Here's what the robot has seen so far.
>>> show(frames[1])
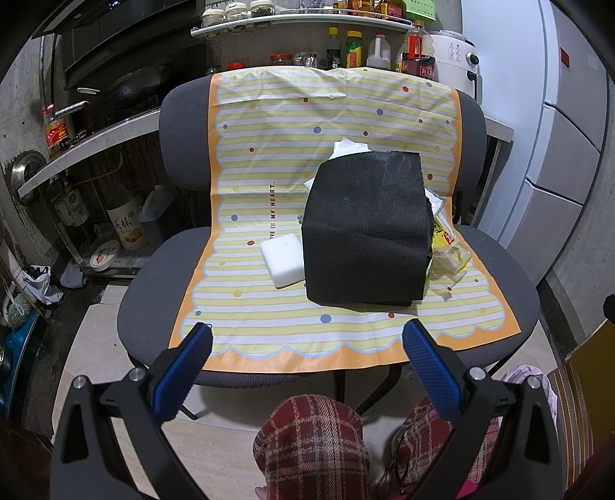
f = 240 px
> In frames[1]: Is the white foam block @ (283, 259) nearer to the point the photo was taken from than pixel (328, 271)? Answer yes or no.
No.
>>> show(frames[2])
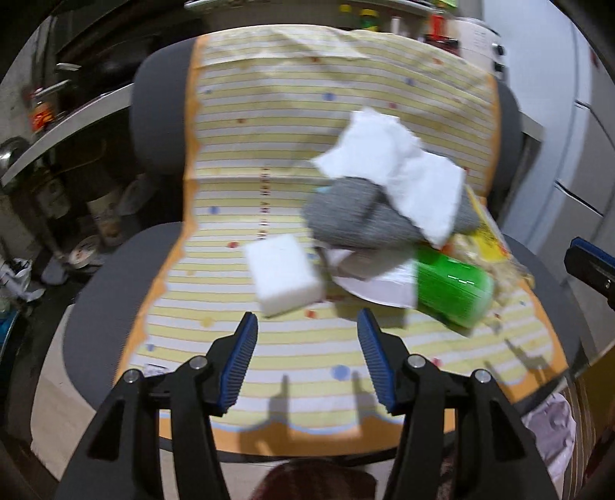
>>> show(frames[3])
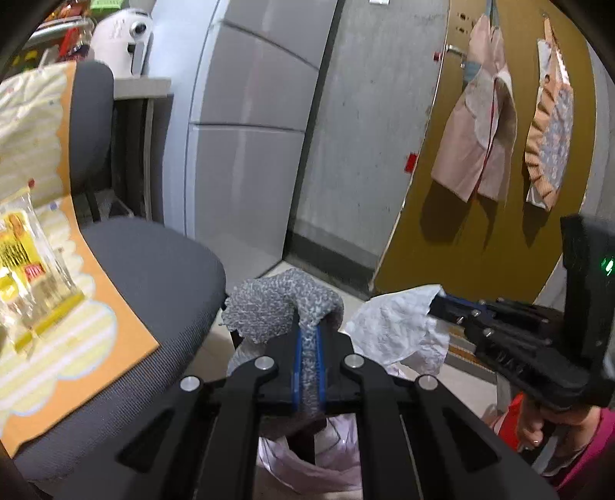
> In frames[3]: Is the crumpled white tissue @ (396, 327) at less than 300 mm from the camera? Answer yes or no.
Yes.
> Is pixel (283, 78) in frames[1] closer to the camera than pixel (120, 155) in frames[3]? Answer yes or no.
Yes.
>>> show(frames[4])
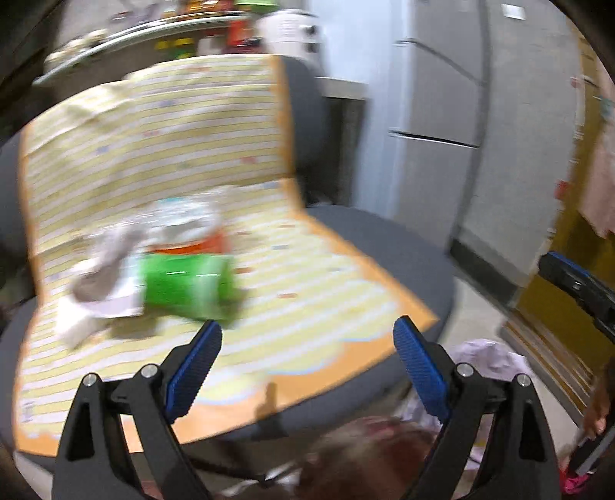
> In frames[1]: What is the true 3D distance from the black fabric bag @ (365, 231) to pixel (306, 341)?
Around 161 mm.
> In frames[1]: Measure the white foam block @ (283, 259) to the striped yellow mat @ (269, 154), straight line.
Around 232 mm.
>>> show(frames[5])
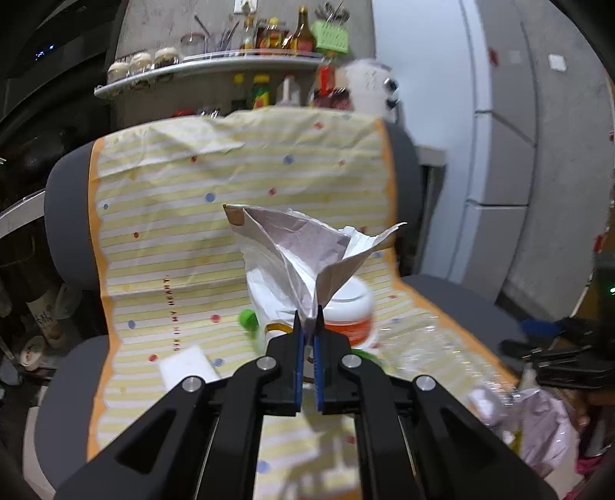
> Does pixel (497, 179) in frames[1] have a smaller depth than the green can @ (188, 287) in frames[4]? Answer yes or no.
No.
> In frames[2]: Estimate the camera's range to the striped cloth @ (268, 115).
Around 310 mm.
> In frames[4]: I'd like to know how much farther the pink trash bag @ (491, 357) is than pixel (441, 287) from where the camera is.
Around 109 mm.
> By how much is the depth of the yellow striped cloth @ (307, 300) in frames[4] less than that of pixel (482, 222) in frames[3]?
386 mm.
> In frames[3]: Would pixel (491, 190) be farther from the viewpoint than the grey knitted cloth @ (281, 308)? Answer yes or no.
Yes.
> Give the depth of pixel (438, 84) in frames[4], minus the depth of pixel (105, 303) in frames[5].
141 mm.
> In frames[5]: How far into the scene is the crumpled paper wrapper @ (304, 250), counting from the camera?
Around 156 mm.
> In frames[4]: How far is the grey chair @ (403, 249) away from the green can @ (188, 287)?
Around 301 mm.
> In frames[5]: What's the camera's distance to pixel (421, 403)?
Around 54 mm.
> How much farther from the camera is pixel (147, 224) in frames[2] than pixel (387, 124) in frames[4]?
186 mm.
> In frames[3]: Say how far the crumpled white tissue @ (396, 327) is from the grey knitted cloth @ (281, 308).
Around 104 mm.
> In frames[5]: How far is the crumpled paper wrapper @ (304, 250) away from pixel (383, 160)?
Around 373 mm.
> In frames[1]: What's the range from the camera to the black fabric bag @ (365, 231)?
Around 284 mm.
